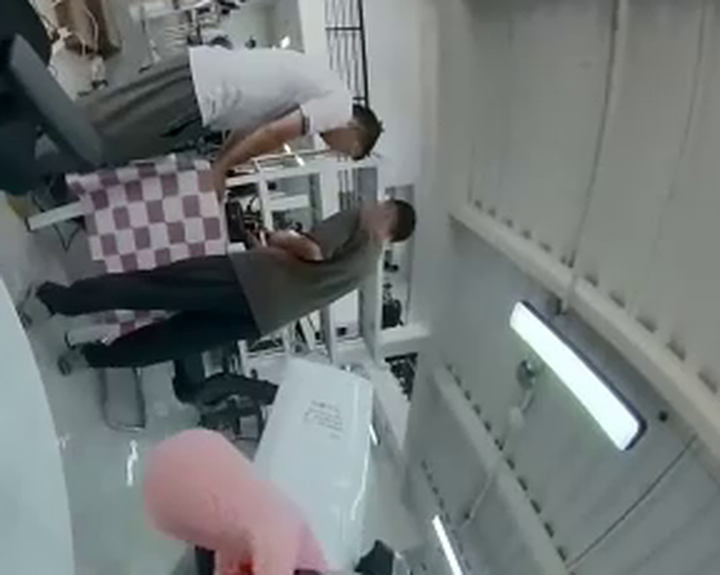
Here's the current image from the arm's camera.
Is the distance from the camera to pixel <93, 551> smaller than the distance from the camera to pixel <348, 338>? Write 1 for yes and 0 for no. 1
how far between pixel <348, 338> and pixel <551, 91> The distance is about 9.4 ft.
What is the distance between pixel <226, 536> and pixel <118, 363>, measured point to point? Around 5.2 ft, point to point.
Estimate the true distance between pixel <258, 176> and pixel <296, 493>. Best guess: 9.2 ft.
